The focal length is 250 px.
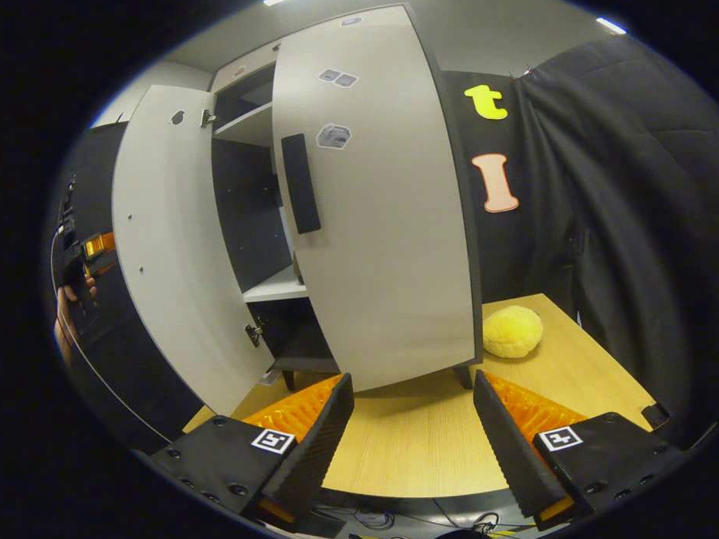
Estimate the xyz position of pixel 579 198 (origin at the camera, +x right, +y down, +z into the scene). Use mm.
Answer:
(861, -344, 660)

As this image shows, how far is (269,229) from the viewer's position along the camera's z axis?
2.252 feet

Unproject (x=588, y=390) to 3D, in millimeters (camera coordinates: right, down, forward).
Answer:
(479, 310, 298)

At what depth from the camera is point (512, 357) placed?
20.22 inches

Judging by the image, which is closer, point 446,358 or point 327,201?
point 327,201

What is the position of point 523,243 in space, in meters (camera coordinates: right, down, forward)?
(0.724, -0.139, 0.920)

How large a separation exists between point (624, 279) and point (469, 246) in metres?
0.713

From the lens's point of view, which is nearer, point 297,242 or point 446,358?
point 297,242

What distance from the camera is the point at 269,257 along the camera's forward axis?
674 mm

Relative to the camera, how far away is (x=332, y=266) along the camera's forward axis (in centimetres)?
35.1

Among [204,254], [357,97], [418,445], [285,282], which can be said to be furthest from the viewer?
[285,282]

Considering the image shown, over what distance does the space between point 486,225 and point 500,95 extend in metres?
0.859

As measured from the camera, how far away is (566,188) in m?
0.734

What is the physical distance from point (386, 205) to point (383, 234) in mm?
47

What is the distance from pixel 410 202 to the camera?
328 mm

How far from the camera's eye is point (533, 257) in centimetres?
92.7

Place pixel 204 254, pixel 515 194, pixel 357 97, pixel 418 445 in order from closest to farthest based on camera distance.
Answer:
pixel 357 97 < pixel 418 445 < pixel 204 254 < pixel 515 194

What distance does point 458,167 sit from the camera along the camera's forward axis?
0.312 metres

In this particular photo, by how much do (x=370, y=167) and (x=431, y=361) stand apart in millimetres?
384

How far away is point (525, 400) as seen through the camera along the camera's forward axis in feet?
0.275

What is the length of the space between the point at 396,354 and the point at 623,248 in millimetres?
831

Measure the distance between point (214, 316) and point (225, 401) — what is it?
19.6 cm

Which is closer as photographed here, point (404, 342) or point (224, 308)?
point (404, 342)
